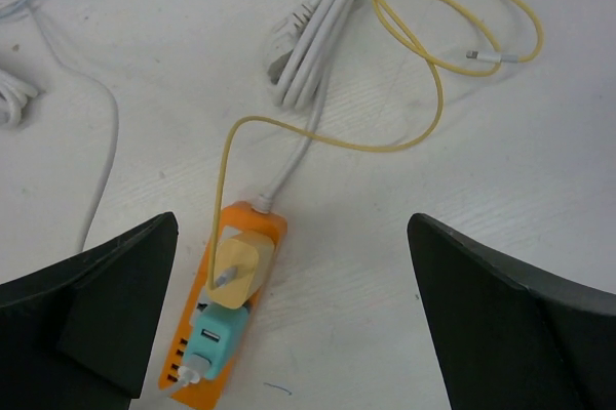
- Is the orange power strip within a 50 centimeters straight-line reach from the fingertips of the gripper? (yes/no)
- Yes.
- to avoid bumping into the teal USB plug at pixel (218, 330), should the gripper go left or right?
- Right.
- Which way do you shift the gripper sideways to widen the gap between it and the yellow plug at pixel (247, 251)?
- Right.
